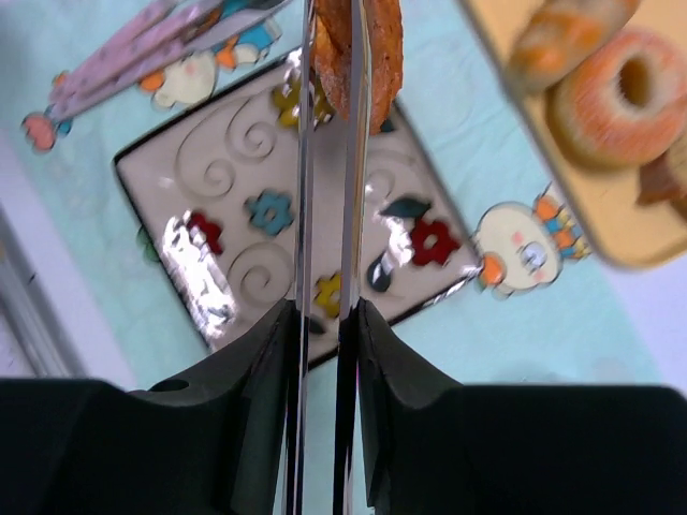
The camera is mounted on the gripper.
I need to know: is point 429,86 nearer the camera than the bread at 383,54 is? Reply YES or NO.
NO
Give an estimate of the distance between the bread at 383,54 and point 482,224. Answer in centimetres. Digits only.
16.9
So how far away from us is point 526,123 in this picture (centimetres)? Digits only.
32.1
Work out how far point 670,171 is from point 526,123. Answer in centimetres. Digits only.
10.3
